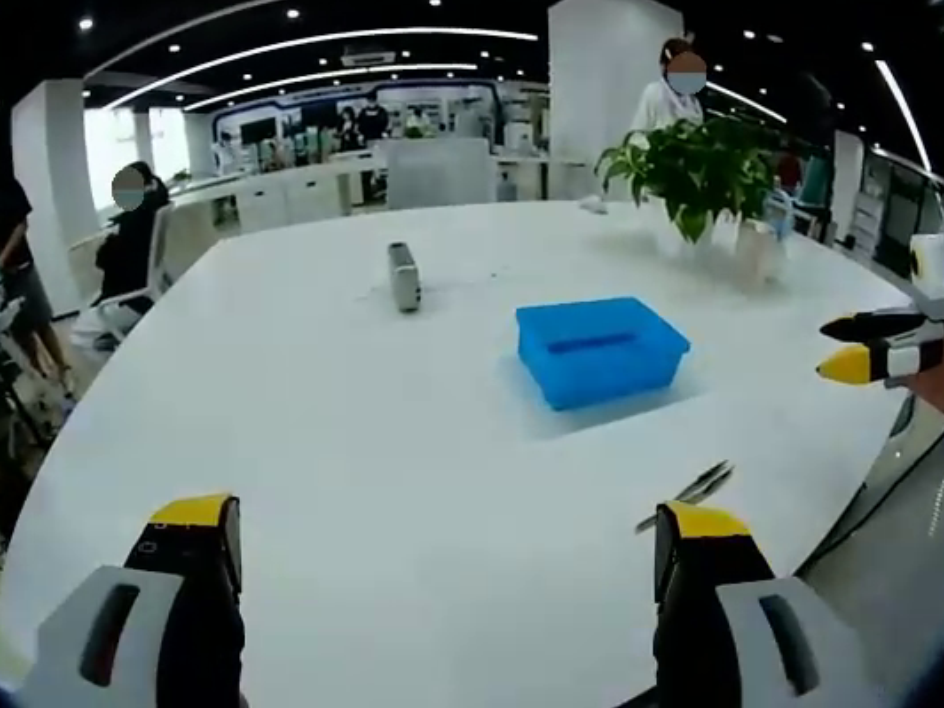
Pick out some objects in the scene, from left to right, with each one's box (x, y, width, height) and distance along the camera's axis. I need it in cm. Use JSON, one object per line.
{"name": "white office chair", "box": [96, 204, 78, 138], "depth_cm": 127.0}
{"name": "computer monitor", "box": [240, 117, 37, 27], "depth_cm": 411.8}
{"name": "computer monitor", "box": [302, 101, 37, 29], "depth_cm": 436.1}
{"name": "white office chair", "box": [387, 138, 108, 71], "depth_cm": 154.8}
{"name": "blue plastic box", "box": [516, 298, 174, 112], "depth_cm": 42.2}
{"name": "green potted plant", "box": [596, 117, 185, 126], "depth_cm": 53.7}

